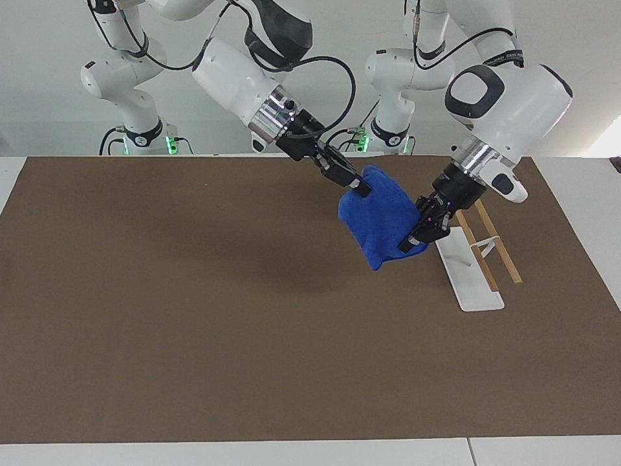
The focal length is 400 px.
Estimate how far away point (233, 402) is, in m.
0.821
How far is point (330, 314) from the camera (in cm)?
94.0
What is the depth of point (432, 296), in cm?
96.7
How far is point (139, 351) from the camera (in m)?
0.880
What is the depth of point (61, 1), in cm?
143.7
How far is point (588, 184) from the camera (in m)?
1.213
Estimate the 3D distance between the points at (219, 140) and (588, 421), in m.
1.712
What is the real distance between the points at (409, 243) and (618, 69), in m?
1.815
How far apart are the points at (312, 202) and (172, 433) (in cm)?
67.6
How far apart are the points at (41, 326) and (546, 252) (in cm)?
127.7
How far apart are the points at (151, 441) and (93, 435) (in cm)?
11.6
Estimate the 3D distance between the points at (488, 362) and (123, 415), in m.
0.789
